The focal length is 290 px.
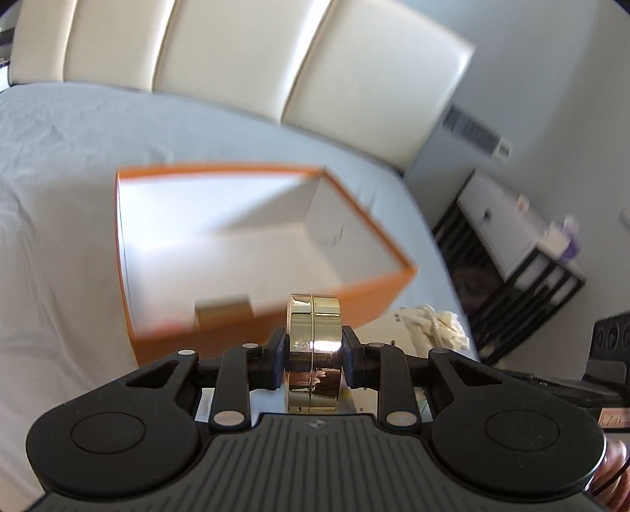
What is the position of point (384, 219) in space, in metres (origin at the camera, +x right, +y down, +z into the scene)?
(0.151, -0.101, 0.645)

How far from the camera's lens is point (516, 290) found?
2.488 ft

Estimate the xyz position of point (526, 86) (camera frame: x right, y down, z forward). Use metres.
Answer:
(0.798, -0.678, 0.752)

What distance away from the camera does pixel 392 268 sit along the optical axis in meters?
0.35

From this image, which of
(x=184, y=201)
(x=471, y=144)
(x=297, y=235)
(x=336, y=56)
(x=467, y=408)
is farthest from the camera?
(x=471, y=144)

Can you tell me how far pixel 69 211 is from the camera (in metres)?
0.32

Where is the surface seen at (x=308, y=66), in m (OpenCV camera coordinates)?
(-0.025, -0.581, 0.727)

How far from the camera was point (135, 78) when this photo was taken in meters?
0.71

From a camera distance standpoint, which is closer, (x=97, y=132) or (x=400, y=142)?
(x=97, y=132)

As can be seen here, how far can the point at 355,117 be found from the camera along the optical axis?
0.83m

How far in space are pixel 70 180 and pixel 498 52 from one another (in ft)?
4.18

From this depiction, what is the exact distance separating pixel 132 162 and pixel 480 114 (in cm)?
109.9

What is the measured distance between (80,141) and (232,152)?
373mm

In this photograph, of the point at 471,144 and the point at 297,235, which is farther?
the point at 471,144

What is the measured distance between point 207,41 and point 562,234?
1.22 meters

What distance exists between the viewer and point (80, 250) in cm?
29.4

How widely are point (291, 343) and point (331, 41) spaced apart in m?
0.87

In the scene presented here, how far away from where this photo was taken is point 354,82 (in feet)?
2.48

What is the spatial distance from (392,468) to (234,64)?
3.165 feet

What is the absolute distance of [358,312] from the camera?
310mm

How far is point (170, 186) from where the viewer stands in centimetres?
31.2

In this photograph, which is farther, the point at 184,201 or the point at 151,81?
the point at 151,81

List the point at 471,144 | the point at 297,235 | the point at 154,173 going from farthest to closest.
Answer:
1. the point at 471,144
2. the point at 297,235
3. the point at 154,173
